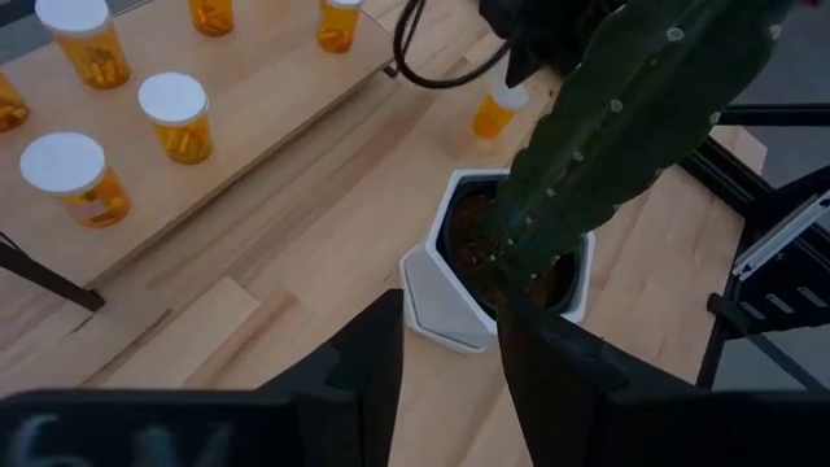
In the gripper frame, the vertical correction needed to align with the cactus located at (678,52) is 6.7 centimeters up.
In the gripper frame, the vertical correction needed to align with the white cap located at (61,160) is 1.0 centimeters up.
Measured along the approach axis, the fingertips are short of the white cap located at (61,160) by 17.3 centimeters.
The cactus located at (678,52) sits 15.3 centimeters from the camera.
The TCP must translate sideways to align with the white cap located at (61,160), by 24.2 centimeters left.
